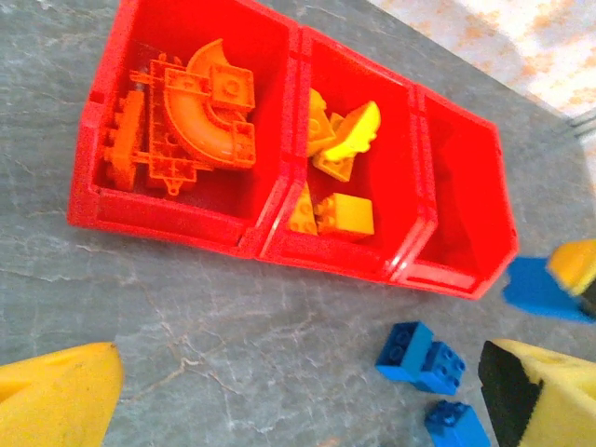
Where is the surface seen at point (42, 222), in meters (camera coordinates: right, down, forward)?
(-0.159, -0.001, 0.230)

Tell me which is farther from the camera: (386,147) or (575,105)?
(575,105)

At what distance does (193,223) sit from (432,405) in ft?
0.903

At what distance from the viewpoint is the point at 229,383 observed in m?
0.257

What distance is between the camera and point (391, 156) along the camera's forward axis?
0.324m

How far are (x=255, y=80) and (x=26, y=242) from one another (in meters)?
0.204

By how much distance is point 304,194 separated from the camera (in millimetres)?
317

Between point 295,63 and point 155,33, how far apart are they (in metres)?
0.113

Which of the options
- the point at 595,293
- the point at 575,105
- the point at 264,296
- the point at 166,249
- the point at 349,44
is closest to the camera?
the point at 595,293

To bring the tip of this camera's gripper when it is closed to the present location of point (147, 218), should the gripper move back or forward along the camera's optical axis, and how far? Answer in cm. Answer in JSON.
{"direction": "forward", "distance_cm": 13.2}

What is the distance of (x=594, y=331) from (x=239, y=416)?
1.732ft

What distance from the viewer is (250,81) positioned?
278 mm

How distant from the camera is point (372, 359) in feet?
1.050

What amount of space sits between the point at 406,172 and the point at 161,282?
0.691 ft

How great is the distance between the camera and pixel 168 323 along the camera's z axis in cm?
24.9

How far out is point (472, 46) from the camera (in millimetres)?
570

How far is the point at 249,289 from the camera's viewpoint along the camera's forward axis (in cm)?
28.4

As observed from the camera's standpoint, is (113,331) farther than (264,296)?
No

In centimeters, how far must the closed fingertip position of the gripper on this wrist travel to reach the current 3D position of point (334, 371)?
22.4

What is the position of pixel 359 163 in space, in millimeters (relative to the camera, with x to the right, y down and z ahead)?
(65, -60, 358)

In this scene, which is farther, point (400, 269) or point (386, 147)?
point (386, 147)

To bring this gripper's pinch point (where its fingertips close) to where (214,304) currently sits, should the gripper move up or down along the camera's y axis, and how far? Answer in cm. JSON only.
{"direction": "down", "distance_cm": 2.4}

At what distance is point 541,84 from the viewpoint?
64.1cm

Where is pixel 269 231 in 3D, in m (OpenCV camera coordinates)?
(-0.016, 0.005, 0.251)

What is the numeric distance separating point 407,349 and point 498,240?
5.60 inches

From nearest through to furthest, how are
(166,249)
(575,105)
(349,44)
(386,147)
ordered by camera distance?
(166,249) < (386,147) < (349,44) < (575,105)

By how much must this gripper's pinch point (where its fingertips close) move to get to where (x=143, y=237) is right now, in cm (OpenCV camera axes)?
(-9.7, -2.7, 14.1)
